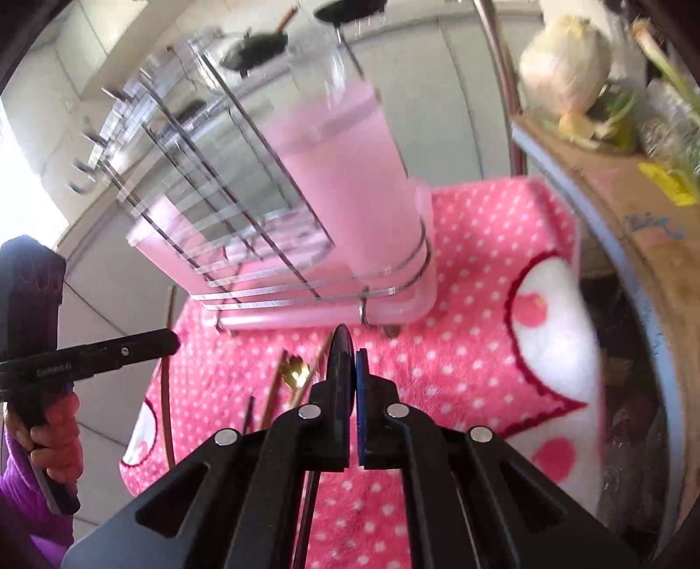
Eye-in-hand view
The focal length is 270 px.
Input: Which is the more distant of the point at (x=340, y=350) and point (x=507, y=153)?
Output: point (x=507, y=153)
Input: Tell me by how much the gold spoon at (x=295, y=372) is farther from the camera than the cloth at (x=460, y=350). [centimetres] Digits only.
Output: 4.2
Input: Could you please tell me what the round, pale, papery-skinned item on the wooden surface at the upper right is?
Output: It is an onion.
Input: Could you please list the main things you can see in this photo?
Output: I can see a wire dish rack with a pink tray, a pink polka-dot cloth, some utensils, an onion, dark pans and a hand holding a black gripper.
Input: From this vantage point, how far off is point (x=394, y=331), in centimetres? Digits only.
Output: 21.5
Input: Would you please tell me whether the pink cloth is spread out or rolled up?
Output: The pink cloth is spread out.
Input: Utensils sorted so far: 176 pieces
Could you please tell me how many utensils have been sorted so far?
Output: So far, 176 pieces have been sorted.
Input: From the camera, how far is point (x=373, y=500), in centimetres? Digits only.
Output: 13.7
